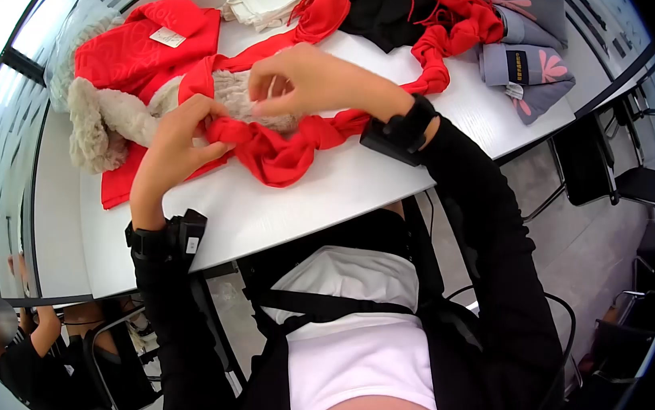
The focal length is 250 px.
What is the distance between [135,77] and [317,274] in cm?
44.3

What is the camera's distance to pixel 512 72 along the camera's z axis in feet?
0.759

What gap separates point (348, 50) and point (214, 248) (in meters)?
0.332

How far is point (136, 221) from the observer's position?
7.74 inches

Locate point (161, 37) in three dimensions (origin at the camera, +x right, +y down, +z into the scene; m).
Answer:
(-0.266, -0.276, 0.265)

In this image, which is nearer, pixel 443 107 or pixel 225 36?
pixel 443 107

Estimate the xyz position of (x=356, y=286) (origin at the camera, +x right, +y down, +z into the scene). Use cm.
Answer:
(4.2, 11.5, 33.6)

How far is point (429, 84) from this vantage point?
266 millimetres

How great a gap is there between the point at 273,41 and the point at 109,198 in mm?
376

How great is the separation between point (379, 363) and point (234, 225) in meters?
0.227

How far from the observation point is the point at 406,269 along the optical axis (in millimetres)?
395

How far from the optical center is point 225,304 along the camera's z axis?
0.885 metres

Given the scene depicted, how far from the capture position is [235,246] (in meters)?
0.287

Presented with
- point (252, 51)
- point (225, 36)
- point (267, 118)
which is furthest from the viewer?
point (225, 36)

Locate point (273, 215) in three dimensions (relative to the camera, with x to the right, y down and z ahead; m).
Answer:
(-0.064, 0.013, 0.290)

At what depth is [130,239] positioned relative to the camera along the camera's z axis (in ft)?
0.644

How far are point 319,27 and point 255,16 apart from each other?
115 millimetres

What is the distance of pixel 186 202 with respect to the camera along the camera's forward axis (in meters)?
0.293

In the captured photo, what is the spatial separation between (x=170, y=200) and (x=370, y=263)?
1.024 feet

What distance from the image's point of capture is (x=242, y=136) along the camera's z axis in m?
0.259

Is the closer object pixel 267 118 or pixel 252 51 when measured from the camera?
pixel 267 118

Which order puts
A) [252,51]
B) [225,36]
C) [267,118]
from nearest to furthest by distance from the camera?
[267,118] → [252,51] → [225,36]
